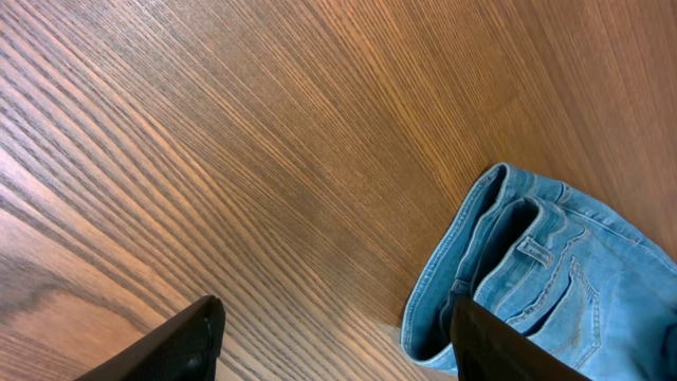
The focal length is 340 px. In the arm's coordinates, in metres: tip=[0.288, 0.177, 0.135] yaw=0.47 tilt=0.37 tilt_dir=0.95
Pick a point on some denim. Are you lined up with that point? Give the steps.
Denim: at (540, 253)
Where the gripper would land: (265, 180)
Gap right in the picture ~ 0.208 m
Gap up in the picture ~ -0.064 m
Picture right, in the arm's axes = (cos(yaw), sin(yaw)) = (cos(0.47), sin(0.47)) = (0.892, 0.453)
Picture up, in the arm's axes = (-sin(yaw), cos(yaw)) = (-0.453, 0.892)
Move = gap right * picture right + gap up * picture up = 0.208 * (0.892, 0.453) + (-0.064) * (-0.453, 0.892) = (0.215, 0.037) m
Goal = tip + move = (0.288, 0.177) + (0.215, 0.037) = (0.503, 0.214) m
Length of the move = sqrt(0.215**2 + 0.037**2) = 0.218 m
Lined up (within 0.02 m)? 0.218 >= 0.02, so no
